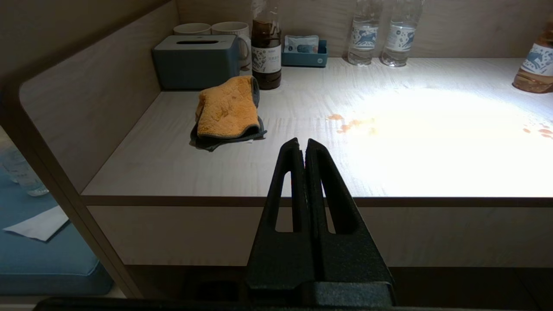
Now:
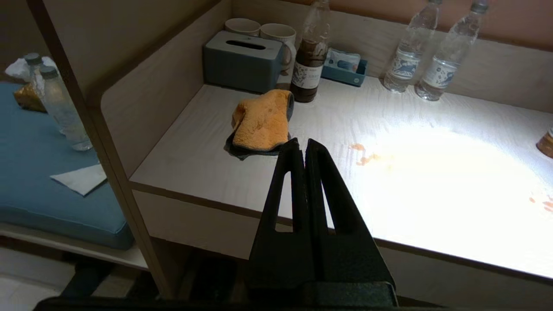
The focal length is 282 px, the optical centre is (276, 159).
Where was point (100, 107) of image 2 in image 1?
[19, 101]
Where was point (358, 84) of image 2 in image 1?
[323, 65]
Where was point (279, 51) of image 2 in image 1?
[233, 42]
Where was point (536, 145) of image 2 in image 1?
[512, 84]
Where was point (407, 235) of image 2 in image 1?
[410, 188]
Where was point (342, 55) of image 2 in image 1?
[300, 40]
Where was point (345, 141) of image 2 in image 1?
[321, 114]
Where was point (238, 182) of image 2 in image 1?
[211, 173]
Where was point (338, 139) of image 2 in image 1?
[313, 114]
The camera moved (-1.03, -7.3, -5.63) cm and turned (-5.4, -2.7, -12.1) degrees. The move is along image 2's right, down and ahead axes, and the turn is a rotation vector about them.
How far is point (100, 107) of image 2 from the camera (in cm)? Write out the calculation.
Same point in image 1: (19, 101)
Lens distortion: small
With the camera's turn undone = (19, 101) rotated by (5.4, 2.7, 12.1) degrees = (55, 24)
Parallax in y = 24 − 107 = -83 px
Pixels from centre = 24 − 159 = -135 px
Depth = (focal length × move down − pixels from centre × move ahead) ÷ parallax = (282 × (-7.3) − (-135) × (-5.63)) ÷ (-83) = (-2058.6 − 760.05) ÷ (-83) = -2818.65 ÷ (-83) = 34.0 cm
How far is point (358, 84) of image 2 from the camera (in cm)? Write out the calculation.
Same point in image 1: (323, 65)
Lens distortion: small
With the camera's turn undone = (323, 65) rotated by (5.4, 2.7, 12.1) degrees = (361, 48)
Parallax in y = 48 − 84 = -36 px
Pixels from centre = 48 − 159 = -111 px
Depth = (focal length × move down − pixels from centre × move ahead) ÷ parallax = (282 × (-7.3) − (-111) × (-5.63)) ÷ (-36) = (-2058.6 − 624.93) ÷ (-36) = -2683.53 ÷ (-36) = 74.5 cm
